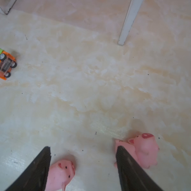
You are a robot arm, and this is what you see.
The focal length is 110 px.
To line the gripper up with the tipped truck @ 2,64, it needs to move 0.15 metres to the left.
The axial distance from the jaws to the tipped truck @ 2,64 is 0.14 metres.
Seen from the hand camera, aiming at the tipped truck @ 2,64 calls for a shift up.
